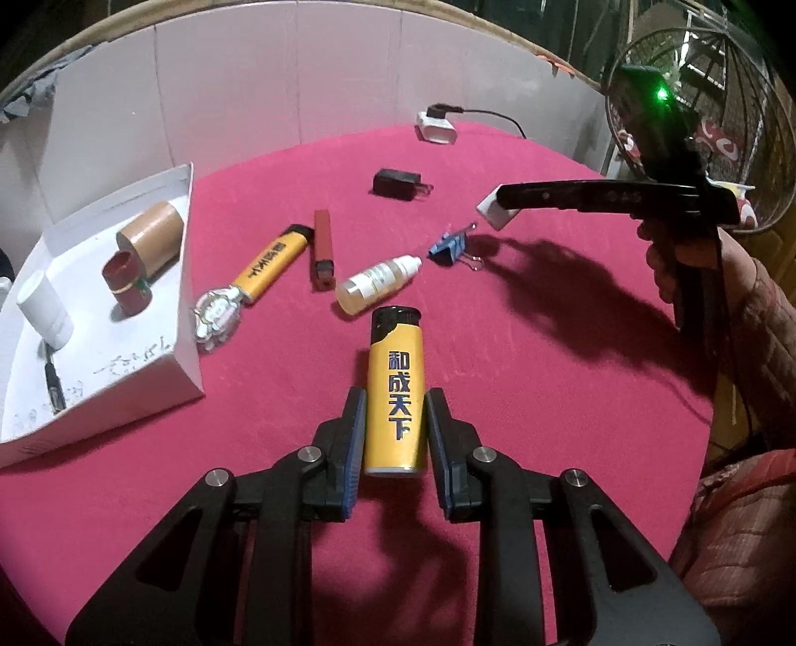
- Who is nearer to the camera, the yellow lighter at pixel (397, 393) or the white wall panel?
- the yellow lighter
- Which one is closer up, the black plug or the brown tube?
- the brown tube
- How wide should I open the fingers to get around the small dropper bottle? No need to be exact.
- 2 centimetres
- the pink tablecloth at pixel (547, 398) or the red lighter at pixel (322, 249) nearer to camera
- the pink tablecloth
- Estimate the real-world distance between the blue binder clip at pixel (450, 246) and the small dropper bottle at pixel (376, 283). No need to be exact.
- 7 centimetres
- Which sits in front relative to the camera, the small dropper bottle or the blue binder clip?
- the small dropper bottle
